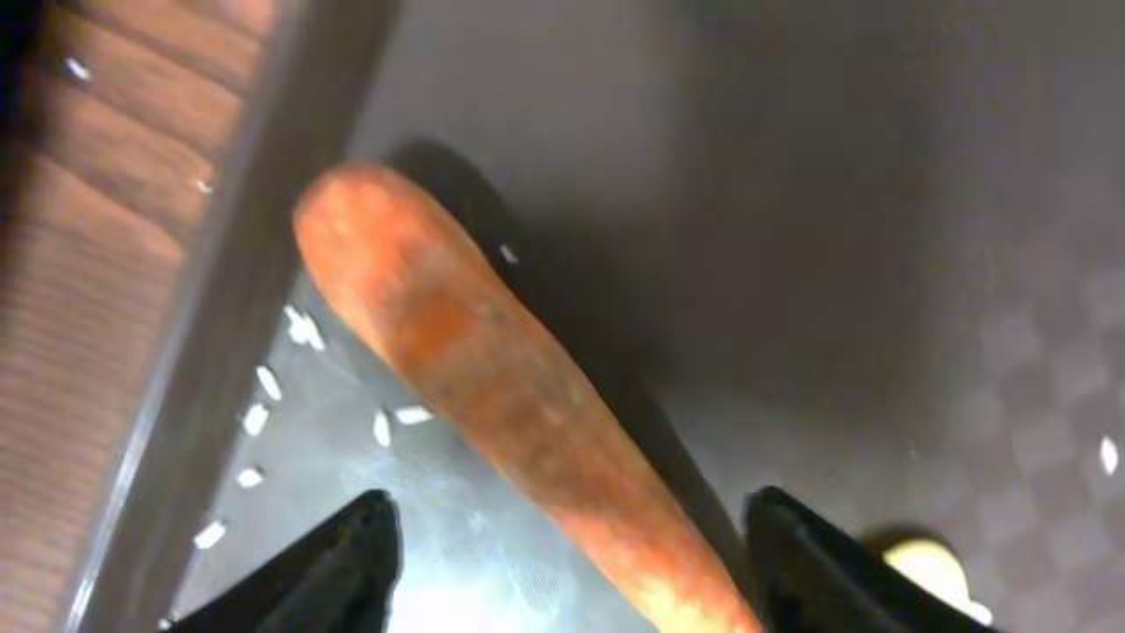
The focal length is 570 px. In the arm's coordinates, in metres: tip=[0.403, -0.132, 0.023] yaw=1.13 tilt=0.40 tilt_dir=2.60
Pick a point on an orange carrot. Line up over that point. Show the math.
Orange carrot: pixel (408, 282)
Spot straight below the gripper: (559, 506)
Gap right in the image ≈ -0.026 m
Gap up in the image ≈ 0.039 m
Image right, in the arm's axes = (cos(yaw), sin(yaw)) = (cos(1.13), sin(1.13)) = (0.427, 0.904)
Image up, in the arm's axes = (-sin(yaw), cos(yaw)) = (-0.904, 0.427)
Move = gap right × image right + gap up × image up = -0.026 × (0.427, 0.904) + 0.039 × (-0.904, 0.427) = (-0.046, -0.007) m
New position = tip + move = (0.403, -0.132) + (-0.046, -0.007) = (0.357, -0.139) m
Length of the move = √((-0.046)² + (-0.007)²) = 0.047 m
Lined up before the move (within 0.02 m)? 0.047 ≥ 0.02, so no
